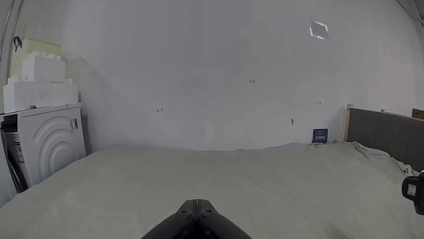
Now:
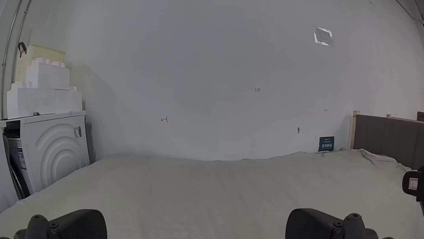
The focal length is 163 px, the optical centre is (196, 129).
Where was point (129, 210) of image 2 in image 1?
[127, 199]
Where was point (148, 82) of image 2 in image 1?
[144, 73]
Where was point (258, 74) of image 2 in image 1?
[252, 66]
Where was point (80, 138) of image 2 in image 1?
[77, 130]
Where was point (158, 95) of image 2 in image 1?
[153, 86]
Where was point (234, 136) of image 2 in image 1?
[228, 127]
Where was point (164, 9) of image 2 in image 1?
[160, 1]
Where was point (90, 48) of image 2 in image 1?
[85, 40]
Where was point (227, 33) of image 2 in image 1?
[223, 25]
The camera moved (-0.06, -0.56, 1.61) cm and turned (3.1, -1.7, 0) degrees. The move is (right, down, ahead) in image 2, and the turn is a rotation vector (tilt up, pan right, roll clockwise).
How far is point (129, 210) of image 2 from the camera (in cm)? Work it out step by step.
Match in image 1: (127, 199)
Lens distortion: too large to triangulate
Depth by eye ≈ 46.2 cm
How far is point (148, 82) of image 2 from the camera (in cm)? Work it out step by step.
Match in image 1: (144, 73)
Lens distortion: small
Corrected for the turn = (144, 73) rotated by (-3.1, 1.7, 0) degrees = (150, 83)
Parallax in x = 150 - 148 = 2 px, too small to triangulate
Depth by eye ≈ 106.7 cm
